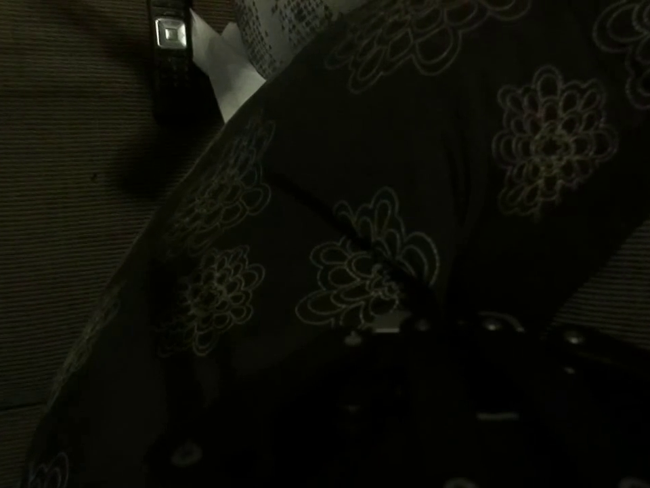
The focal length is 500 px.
**Question:** From the surface at <68, 225>, how far is the surface at <351, 338>?
**Answer:** 54.4cm

**Question:** How far off is the surface at <34, 343> from whoever took this picture?
**Answer:** 56.1cm

**Question:** What is the Euclidean distance between the surface at <34, 343> and the surface at <98, 93>?
**Answer:** 29.3cm

**Question:** Along the viewing direction, how far away is the surface at <142, 169>?
**Answer:** 60.3cm

**Question:** What's the distance from my viewpoint to the surface at <13, 184>?
**Answer:** 55.8cm

**Question:** Work out how far the surface at <351, 338> is from the camera's viewpoint.
**Answer:** 11.9cm

**Question:** What's the distance to the surface at <98, 93> from the camera position?
**Answer:** 59.0cm

